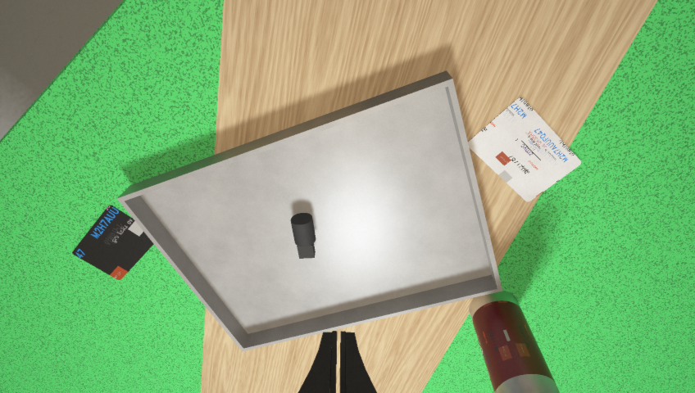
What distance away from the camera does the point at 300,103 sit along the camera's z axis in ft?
0.985

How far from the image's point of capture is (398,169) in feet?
1.067

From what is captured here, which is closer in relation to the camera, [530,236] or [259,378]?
[530,236]

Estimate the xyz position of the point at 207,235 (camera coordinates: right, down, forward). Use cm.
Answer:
(-13.5, 3.8, 36.9)

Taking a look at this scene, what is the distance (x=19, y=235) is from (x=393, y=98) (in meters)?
0.392

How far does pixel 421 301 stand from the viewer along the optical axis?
390 millimetres

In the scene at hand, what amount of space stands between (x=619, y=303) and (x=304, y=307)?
338 mm

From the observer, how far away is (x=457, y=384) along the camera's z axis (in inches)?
19.41

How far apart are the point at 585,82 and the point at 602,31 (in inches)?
1.39

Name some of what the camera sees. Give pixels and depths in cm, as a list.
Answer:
- plug (304, 234): 34.1 cm
- tray (359, 207): 34.7 cm
- bottle (509, 345): 34.5 cm
- card (524, 150): 31.5 cm

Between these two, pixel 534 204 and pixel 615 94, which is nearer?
pixel 615 94

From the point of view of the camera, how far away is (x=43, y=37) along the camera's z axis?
857 mm

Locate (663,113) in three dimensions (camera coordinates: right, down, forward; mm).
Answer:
(247, -65, 298)

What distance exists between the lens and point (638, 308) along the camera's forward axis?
1.349ft

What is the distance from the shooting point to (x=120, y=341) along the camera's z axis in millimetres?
465

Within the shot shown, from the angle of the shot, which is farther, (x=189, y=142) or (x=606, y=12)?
(x=189, y=142)

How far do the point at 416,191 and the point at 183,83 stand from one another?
0.210m

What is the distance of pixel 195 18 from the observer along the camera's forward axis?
27.1cm
